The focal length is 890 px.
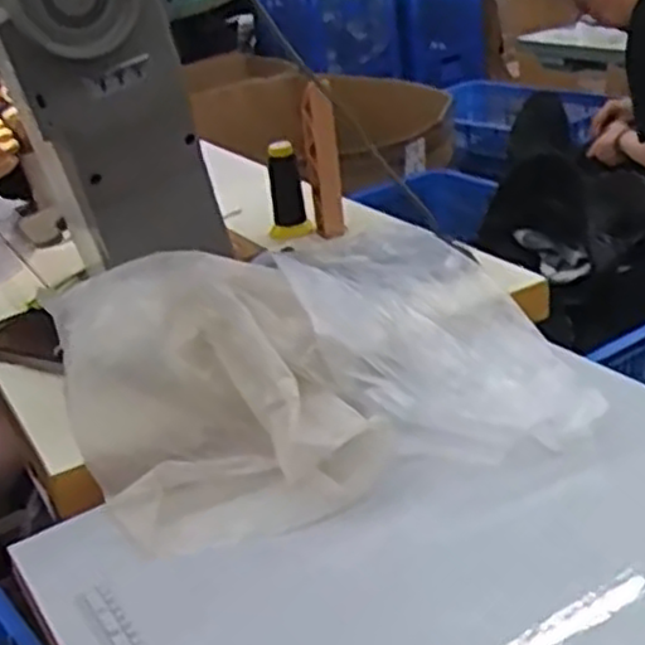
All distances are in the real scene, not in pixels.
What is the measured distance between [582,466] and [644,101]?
3.206 feet

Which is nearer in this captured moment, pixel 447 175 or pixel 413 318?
pixel 413 318

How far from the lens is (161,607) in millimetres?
660

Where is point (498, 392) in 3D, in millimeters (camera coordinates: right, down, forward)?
(151, 60, 766)

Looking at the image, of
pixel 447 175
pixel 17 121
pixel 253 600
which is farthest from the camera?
pixel 447 175

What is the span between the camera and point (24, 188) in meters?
1.244

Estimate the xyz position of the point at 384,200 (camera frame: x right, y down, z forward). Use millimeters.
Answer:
(130, -253, 1844)

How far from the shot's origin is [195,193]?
91.4 cm

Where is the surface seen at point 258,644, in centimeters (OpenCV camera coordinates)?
(-4.9, 24.9, 69.2)

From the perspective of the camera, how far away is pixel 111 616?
0.618 metres

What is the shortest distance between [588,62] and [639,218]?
4.091ft

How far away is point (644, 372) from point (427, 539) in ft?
2.199

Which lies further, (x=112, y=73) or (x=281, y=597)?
(x=112, y=73)

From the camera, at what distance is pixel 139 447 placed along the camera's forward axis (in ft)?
2.414

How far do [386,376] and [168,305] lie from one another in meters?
0.201

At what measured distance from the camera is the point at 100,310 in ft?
2.652

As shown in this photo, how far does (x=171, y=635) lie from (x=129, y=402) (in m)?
0.187

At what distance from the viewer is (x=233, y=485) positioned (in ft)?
2.328

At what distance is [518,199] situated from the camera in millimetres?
1376

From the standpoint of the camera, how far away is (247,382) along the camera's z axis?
2.406 feet

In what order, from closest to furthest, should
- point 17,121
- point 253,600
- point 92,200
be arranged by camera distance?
point 253,600 → point 92,200 → point 17,121

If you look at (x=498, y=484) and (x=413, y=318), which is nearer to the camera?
(x=498, y=484)

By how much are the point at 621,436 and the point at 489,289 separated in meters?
0.235
